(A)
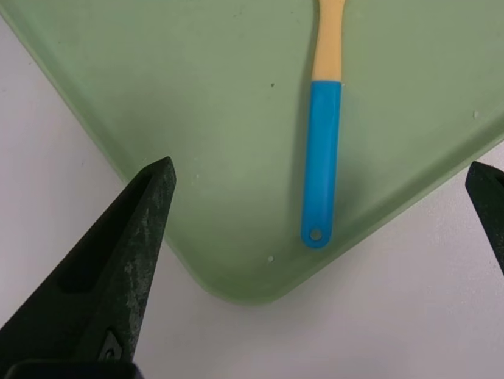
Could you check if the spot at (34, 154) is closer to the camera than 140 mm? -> No
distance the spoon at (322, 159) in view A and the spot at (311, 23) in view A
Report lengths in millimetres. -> 67 mm
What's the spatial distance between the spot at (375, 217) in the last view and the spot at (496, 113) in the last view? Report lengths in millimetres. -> 74 mm
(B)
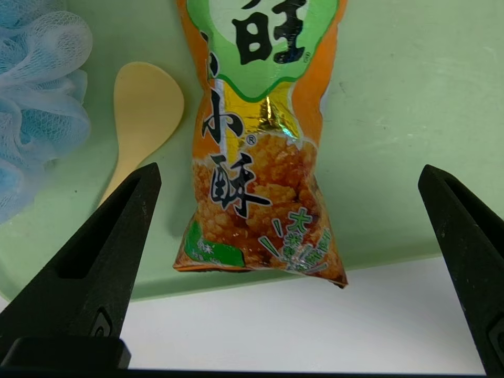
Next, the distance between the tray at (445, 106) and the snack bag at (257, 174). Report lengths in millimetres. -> 120 mm
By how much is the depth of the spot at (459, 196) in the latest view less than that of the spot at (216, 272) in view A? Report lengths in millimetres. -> 109 mm
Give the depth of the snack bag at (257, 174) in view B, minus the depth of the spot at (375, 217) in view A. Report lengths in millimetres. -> -43 mm
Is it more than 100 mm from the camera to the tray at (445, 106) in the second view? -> Yes
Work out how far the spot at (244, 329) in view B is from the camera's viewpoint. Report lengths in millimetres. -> 265 mm
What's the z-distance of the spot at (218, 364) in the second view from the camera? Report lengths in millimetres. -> 283 mm
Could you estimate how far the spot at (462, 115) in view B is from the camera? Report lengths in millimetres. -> 187 mm
